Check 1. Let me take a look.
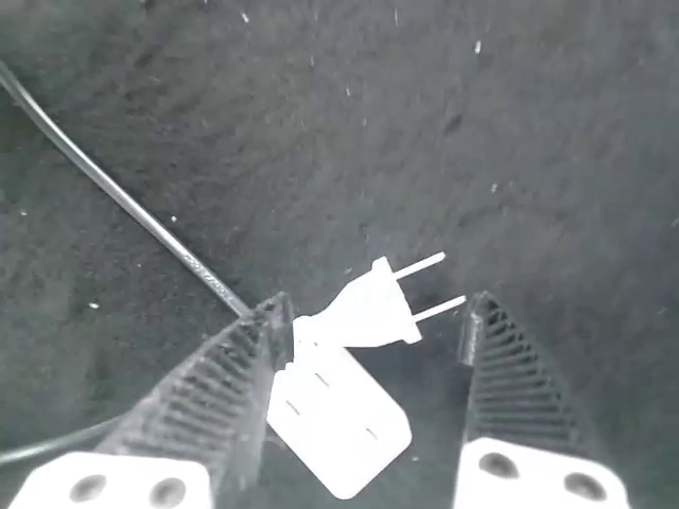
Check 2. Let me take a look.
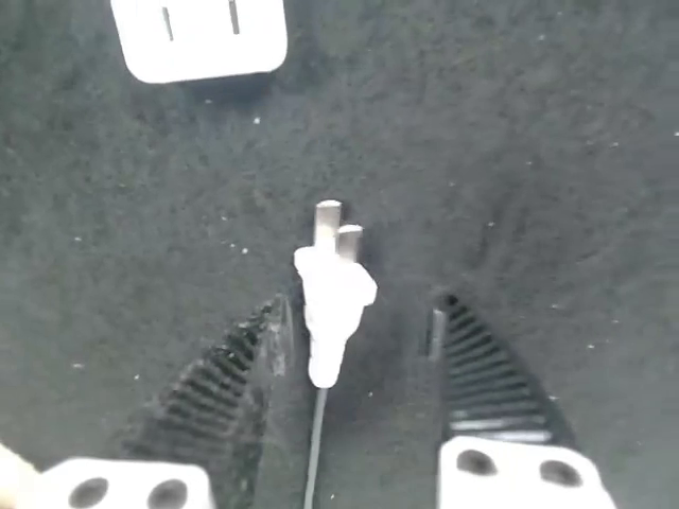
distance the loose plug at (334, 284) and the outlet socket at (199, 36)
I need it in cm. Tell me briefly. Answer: Close to 6.2 cm.
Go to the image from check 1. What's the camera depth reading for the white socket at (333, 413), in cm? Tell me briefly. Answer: Maybe 15.1 cm.
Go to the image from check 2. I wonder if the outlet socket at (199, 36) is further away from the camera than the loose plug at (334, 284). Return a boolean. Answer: False
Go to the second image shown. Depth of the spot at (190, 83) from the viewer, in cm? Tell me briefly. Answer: I'd say 10.8 cm.
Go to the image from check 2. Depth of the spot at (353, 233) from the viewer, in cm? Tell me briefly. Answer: Maybe 12.6 cm.
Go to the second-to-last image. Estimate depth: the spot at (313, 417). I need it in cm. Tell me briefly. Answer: It's 15.0 cm away.
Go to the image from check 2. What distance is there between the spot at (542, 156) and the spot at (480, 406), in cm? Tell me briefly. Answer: They're about 7.0 cm apart.
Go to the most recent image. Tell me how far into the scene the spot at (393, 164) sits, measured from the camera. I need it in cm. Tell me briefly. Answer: 12.2 cm, roughly.
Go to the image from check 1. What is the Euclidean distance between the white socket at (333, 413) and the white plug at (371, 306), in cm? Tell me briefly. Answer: My estimate is 3.5 cm.
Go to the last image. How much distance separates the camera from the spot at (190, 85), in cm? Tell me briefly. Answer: The depth is 10.8 cm.
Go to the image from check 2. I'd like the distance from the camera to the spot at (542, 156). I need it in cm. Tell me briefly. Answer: I'd say 12.6 cm.
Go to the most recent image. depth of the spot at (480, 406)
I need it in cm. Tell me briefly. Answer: Its depth is about 9.1 cm.
